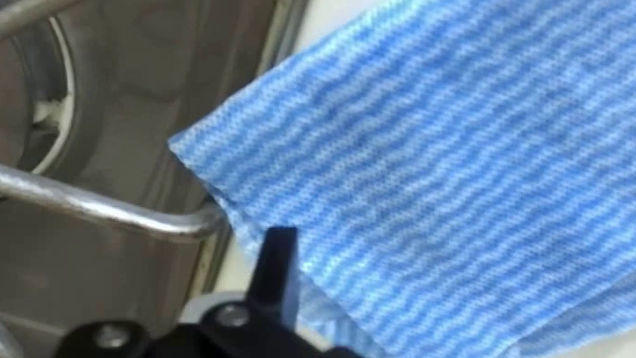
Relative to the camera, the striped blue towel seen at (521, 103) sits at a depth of 0.20 m.
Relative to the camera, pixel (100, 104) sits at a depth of 0.23 m.
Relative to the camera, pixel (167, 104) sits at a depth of 0.22 m.
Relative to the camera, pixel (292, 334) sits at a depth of 0.11 m.
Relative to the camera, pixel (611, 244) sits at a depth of 0.21 m.
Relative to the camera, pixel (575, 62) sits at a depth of 0.19 m.
